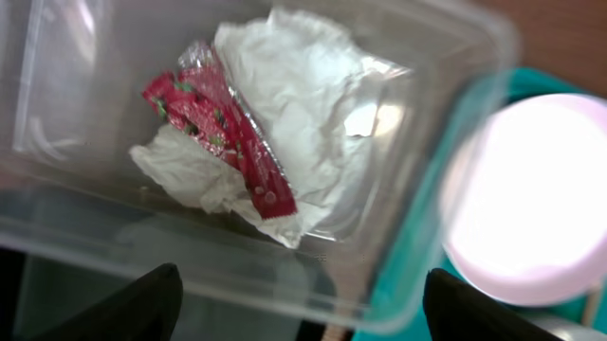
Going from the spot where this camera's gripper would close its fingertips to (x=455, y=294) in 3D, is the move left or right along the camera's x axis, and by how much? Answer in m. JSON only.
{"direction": "right", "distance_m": 0.039}

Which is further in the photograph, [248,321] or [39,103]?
[248,321]

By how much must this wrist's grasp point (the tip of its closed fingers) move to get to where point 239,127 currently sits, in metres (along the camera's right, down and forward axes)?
(-0.045, -0.065, 0.124)

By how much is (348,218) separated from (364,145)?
0.218 feet

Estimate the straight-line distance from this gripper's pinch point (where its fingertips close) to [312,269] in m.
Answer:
0.190

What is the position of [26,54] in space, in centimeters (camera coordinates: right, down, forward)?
(-20.6, -8.6, 22.6)

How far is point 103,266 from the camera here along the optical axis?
16.5cm

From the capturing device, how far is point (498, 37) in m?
0.254

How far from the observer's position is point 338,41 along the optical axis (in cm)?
22.2

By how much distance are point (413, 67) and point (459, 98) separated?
4.8cm

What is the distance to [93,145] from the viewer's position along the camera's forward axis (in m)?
0.250

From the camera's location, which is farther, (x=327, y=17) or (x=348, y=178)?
(x=348, y=178)

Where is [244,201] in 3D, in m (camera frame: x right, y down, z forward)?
(-0.047, 0.023, 0.240)

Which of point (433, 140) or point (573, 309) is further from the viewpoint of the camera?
point (573, 309)

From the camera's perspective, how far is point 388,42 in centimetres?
23.8

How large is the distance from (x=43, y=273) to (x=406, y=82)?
353 millimetres

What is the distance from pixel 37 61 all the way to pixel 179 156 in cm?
12.8

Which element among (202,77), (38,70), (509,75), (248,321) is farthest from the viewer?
(248,321)

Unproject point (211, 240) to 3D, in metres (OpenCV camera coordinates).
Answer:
(-0.074, 0.054, 0.243)

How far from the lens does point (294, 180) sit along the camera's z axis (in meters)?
0.237

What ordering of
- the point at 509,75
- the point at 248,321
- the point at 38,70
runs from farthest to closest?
1. the point at 248,321
2. the point at 509,75
3. the point at 38,70

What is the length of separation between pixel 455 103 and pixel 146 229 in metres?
0.265

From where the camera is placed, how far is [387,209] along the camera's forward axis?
0.897 ft

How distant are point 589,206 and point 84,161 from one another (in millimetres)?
445

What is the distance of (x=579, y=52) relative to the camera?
26.4 cm

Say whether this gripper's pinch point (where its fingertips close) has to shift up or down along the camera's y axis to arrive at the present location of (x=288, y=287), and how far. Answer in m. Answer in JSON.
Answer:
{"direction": "down", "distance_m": 0.042}

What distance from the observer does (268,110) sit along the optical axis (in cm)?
22.2
